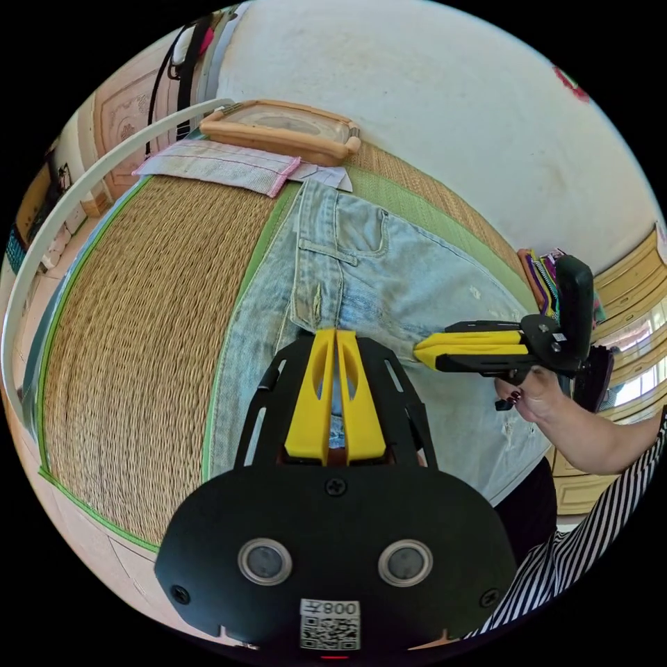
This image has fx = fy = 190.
From where the picture was taken, point (196, 324) is about 17.0 cm away.
Between point (183, 379) and point (233, 221), the one that comes first in depth is point (183, 379).
Point (286, 178) lies at roughly 25.4 cm from the camera.
The z-distance from the camera to point (180, 425) is 13.5 cm.
Between point (233, 221) and point (286, 178), the distance is 12.7 cm.
